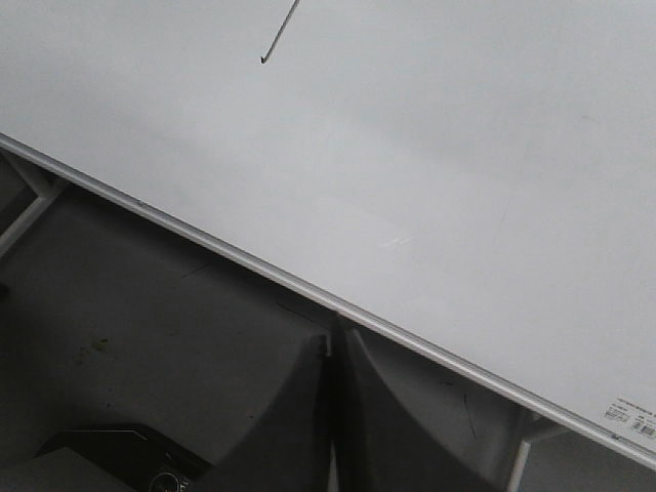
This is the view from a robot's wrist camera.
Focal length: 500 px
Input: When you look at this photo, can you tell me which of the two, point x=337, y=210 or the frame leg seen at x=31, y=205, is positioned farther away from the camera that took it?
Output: frame leg seen at x=31, y=205
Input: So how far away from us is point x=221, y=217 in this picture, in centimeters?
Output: 52.4
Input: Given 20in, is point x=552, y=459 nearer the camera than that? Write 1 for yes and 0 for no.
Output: 0
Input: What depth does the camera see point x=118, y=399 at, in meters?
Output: 1.136
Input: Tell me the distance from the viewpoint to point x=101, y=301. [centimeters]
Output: 125.0
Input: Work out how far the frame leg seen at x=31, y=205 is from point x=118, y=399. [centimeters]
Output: 57.2
